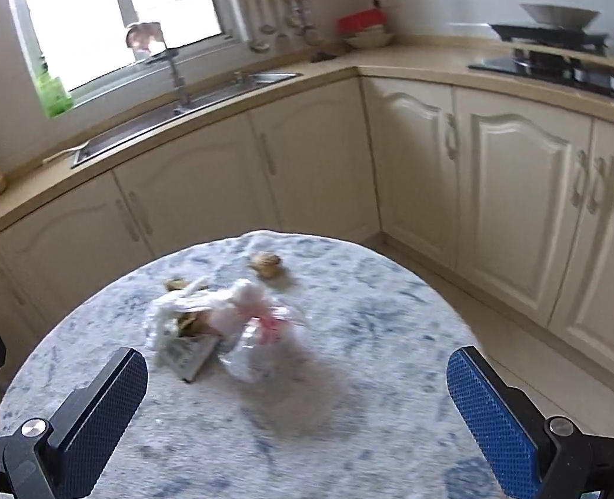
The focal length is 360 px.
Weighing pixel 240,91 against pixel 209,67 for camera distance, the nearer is pixel 240,91.
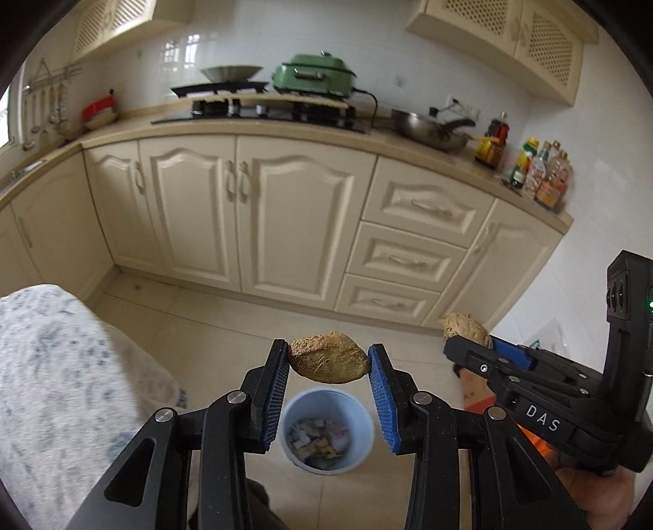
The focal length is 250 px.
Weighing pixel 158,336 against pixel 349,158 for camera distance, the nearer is pixel 349,158.
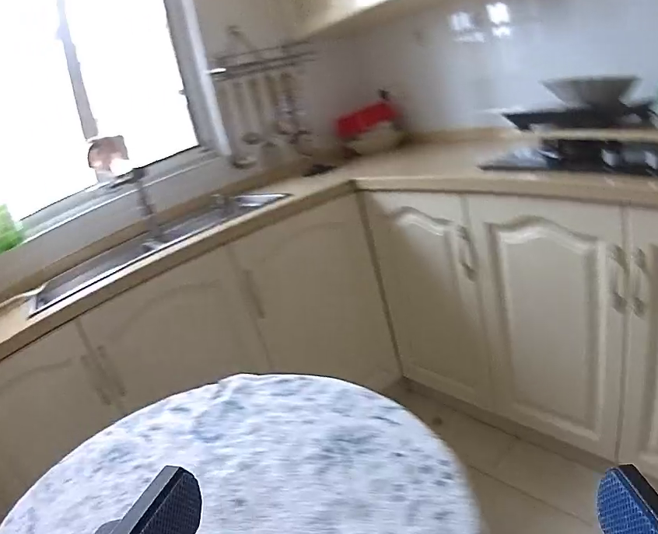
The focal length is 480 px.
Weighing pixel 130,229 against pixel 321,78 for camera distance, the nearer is pixel 130,229.
